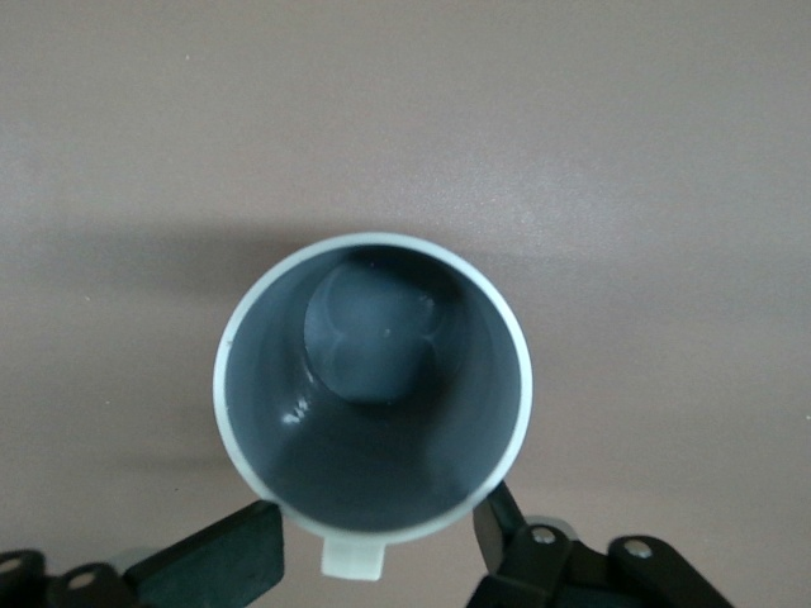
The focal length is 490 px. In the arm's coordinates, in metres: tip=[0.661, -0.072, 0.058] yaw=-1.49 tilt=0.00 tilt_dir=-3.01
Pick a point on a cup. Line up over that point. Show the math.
Cup: at (374, 405)
Spot straight below the gripper: (376, 484)
Offset right in the picture ≈ -0.004 m
Offset up in the picture ≈ 0.012 m
Picture right, in the arm's axes = (cos(yaw), sin(yaw)) = (cos(-1.49), sin(-1.49)) = (0.081, -0.997)
Picture up, in the arm's axes = (-sin(yaw), cos(yaw)) = (0.997, 0.081)
Move = offset right × picture right + offset up × picture up = -0.004 × (0.081, -0.997) + 0.012 × (0.997, 0.081) = (0.012, 0.005) m
New position = tip + move = (0.661, -0.072) + (0.012, 0.005) = (0.673, -0.067) m
Length of the move = √(0.012² + 0.005²) = 0.013 m
Lined up to begin with (within 0.02 m)? 0.013 < 0.02, so yes
